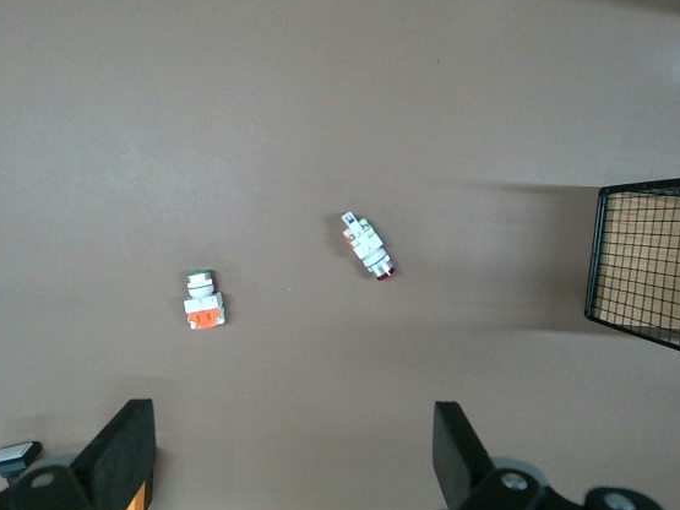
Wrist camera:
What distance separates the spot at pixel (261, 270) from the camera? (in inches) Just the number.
21.6

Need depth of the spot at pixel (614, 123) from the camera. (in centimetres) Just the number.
56.4

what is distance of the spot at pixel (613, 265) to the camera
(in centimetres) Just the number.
55.0

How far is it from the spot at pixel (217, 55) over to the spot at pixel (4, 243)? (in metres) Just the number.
0.325

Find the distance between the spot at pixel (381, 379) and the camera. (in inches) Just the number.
22.3

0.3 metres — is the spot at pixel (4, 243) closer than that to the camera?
Nope.

